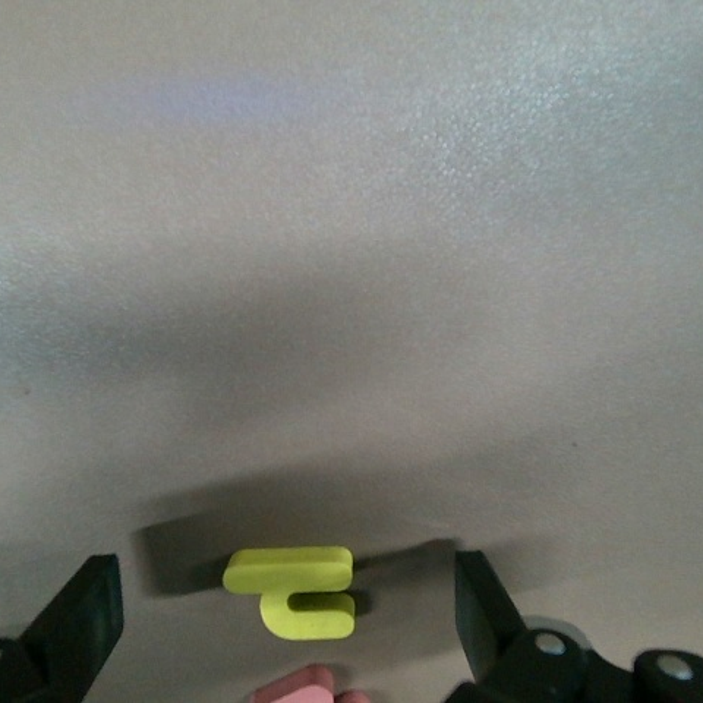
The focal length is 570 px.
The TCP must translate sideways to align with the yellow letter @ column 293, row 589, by 0.2 cm to the right.
